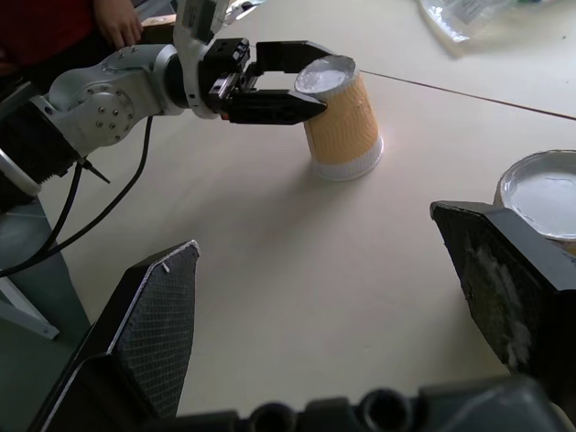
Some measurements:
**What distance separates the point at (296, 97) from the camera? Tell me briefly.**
It's roughly 0.27 m from the lens.

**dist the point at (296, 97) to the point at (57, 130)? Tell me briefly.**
My estimate is 0.18 m.

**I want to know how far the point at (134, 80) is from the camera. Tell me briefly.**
Depth: 0.29 m.

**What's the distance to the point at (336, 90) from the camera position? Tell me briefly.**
0.28 m.

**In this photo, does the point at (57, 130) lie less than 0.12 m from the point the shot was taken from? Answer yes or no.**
no

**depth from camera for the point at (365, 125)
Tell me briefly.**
The camera is 0.30 m from the point at (365, 125).

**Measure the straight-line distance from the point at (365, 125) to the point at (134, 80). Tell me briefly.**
About 0.19 m.

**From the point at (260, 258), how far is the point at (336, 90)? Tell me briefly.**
About 0.14 m.

